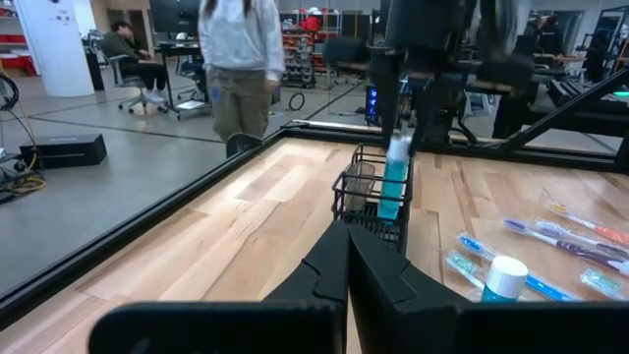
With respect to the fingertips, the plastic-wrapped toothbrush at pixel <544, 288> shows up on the right side of the frame.
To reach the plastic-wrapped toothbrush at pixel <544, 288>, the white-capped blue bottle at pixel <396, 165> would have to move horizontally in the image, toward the right.
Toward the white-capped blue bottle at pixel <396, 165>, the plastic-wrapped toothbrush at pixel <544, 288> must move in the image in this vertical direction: up.
